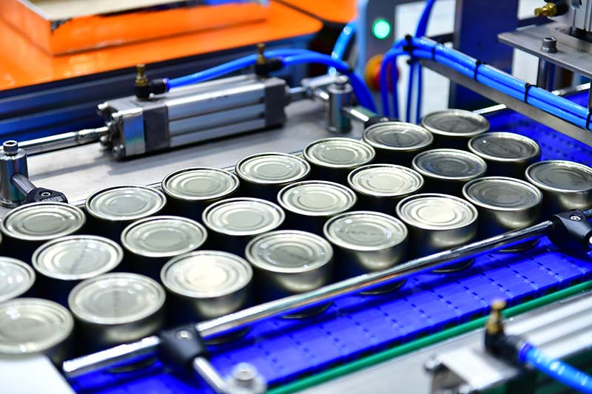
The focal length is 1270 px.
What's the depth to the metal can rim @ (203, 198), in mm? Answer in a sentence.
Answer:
The z-distance from the camera to the metal can rim @ (203, 198) is 1322 mm.
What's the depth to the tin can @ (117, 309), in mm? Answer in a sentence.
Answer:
The z-distance from the camera to the tin can @ (117, 309) is 1158 mm.
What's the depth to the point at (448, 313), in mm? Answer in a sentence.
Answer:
The z-distance from the camera to the point at (448, 313) is 1211 mm.
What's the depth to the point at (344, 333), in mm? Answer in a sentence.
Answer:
The z-distance from the camera to the point at (344, 333) is 1185 mm.
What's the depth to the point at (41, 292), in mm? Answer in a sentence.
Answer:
The z-distance from the camera to the point at (41, 292) is 1208 mm.
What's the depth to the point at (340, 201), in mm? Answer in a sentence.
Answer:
The z-distance from the camera to the point at (340, 201) is 1323 mm.
